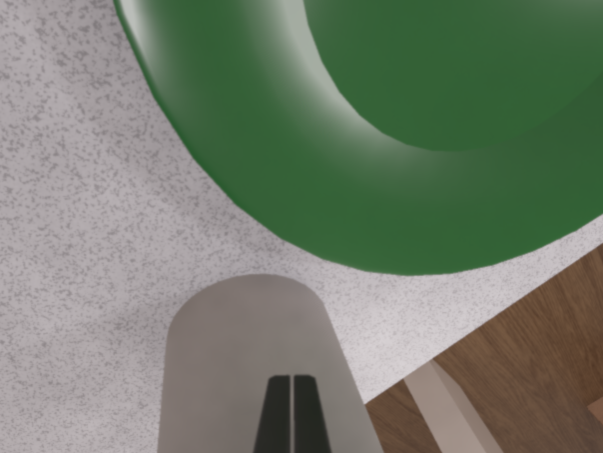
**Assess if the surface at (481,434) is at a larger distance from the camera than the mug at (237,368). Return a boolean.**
True

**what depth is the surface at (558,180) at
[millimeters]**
Roughly 168 millimeters.

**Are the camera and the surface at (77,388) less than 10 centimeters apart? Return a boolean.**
False

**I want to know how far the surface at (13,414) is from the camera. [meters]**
Roughly 0.183 meters.

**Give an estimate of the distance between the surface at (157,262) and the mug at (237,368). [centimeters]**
Roughly 5.7 centimeters.

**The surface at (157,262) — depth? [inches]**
Roughly 6.3 inches.

